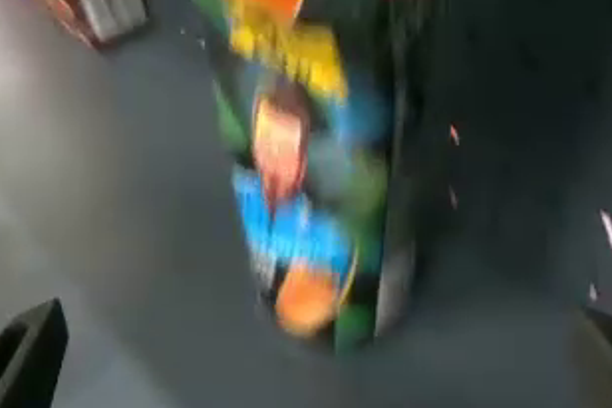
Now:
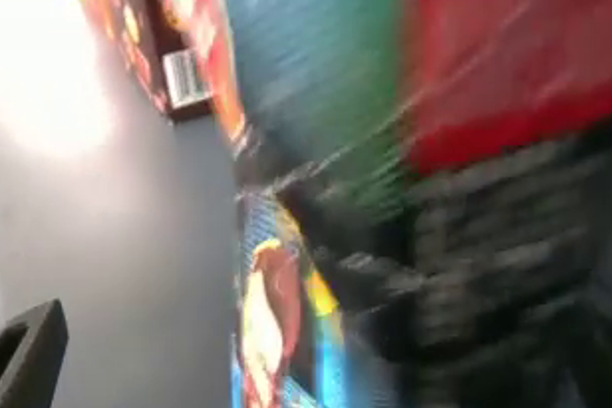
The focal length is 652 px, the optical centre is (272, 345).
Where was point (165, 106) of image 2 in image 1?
[92, 41]
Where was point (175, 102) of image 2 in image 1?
[101, 36]
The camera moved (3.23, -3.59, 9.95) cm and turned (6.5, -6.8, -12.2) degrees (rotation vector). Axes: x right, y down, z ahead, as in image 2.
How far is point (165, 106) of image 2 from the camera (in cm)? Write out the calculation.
In image 1: (92, 41)
Lens distortion: small
With the camera's turn undone = (92, 41) rotated by (-6.5, 6.8, 12.2) degrees = (235, 111)
Disparity in x = 235 - 165 = 70 px
Pixels from centre = 235 - 272 = -37 px
Depth = (focal length * move right - pixels from centre * move ahead) / disparity = (652 * 3.23 - (-37) * 9.95) / 70 = (2105.96 - (-368.15)) / 70 = 2474.11 / 70 = 35.3 cm
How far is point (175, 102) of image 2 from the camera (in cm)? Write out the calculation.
In image 1: (101, 36)
Lens distortion: small
With the camera's turn undone = (101, 36) rotated by (-6.5, 6.8, 12.2) degrees = (244, 107)
Disparity in x = 244 - 175 = 69 px
Pixels from centre = 244 - 272 = -28 px
Depth = (focal length * move right - pixels from centre * move ahead) / disparity = (652 * 3.23 - (-28) * 9.95) / 69 = (2105.96 - (-278.6)) / 69 = 2384.56 / 69 = 34.6 cm
